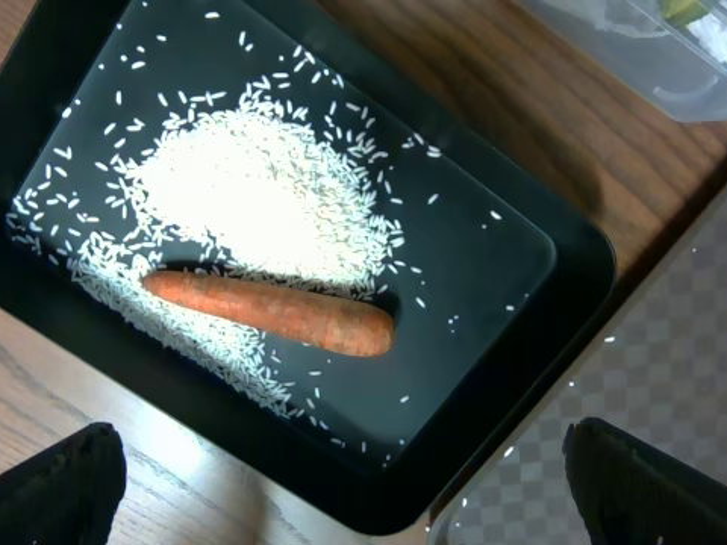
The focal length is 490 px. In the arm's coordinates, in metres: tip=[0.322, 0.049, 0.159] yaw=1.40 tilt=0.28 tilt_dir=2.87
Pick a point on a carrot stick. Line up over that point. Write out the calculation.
Carrot stick: pixel (340, 324)
Going straight down, the gripper lands at: (331, 281)
Offset right in the picture ≈ 0.004 m
Offset up in the picture ≈ -0.018 m
Picture right, in the arm's axes = (cos(yaw), sin(yaw)) = (cos(1.40), sin(1.40)) = (0.170, 0.985)
Picture up, in the arm's axes = (-sin(yaw), cos(yaw)) = (-0.985, 0.170)
Move = offset right × picture right + offset up × picture up = 0.004 × (0.170, 0.985) + (-0.018) × (-0.985, 0.170) = (0.018, 0.001) m
New position = tip + move = (0.322, 0.049) + (0.018, 0.001) = (0.340, 0.050) m
Distance to move = √(0.018² + 0.001²) = 0.018 m
Lined up already (within 0.02 m)? 0.018 < 0.02, so yes
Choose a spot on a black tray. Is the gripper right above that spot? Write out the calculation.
Black tray: pixel (541, 256)
Going straight down, the gripper lands at: (331, 281)
Offset right in the picture ≈ 0.110 m
Offset up in the picture ≈ 0.014 m
Picture right, in the arm's axes = (cos(yaw), sin(yaw)) = (cos(1.40), sin(1.40)) = (0.170, 0.985)
Picture up, in the arm's axes = (-sin(yaw), cos(yaw)) = (-0.985, 0.170)
Move = offset right × picture right + offset up × picture up = 0.110 × (0.170, 0.985) + 0.014 × (-0.985, 0.170) = (0.005, 0.111) m
New position = tip + move = (0.322, 0.049) + (0.005, 0.111) = (0.327, 0.160) m
Distance to move = √(0.005² + 0.111²) = 0.111 m
Lined up (within 0.02 m)? 0.111 ≥ 0.02, so no
